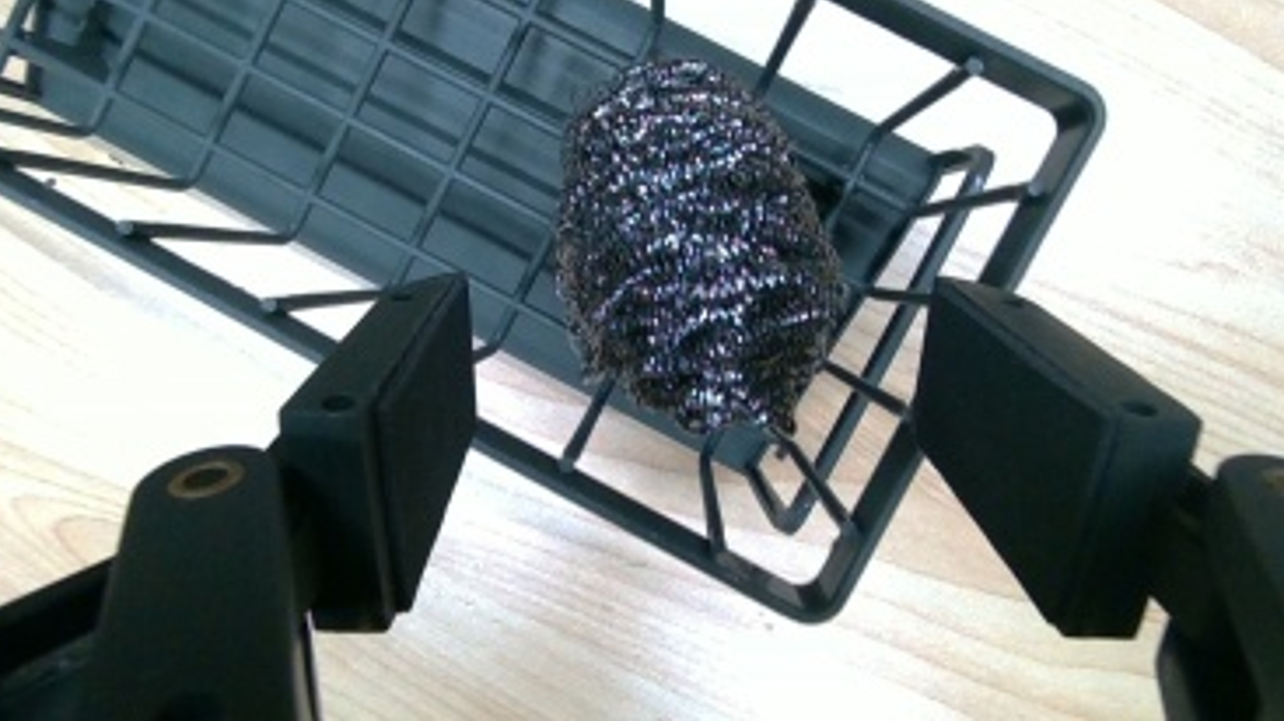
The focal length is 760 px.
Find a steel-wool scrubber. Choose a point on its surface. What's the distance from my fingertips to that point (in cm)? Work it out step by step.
Where the fingertips would meet: at (692, 345), depth ≈ 11.2 cm
Steel-wool scrubber: at (697, 253), depth ≈ 12.3 cm
Forward = object depth - fingertip depth = 12.3 - 11.2 = 1.1 cm
Right of the fingertips ≈ 0.2 cm
Down from the fingertips ≈ -1.4 cm
Total distance = √(forward² + right² + down²) = √(1.1² + 0.2² + (-1.4)²) = 1.8 cm
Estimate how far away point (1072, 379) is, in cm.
7.3
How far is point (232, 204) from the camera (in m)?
0.211
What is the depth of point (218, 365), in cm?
22.6
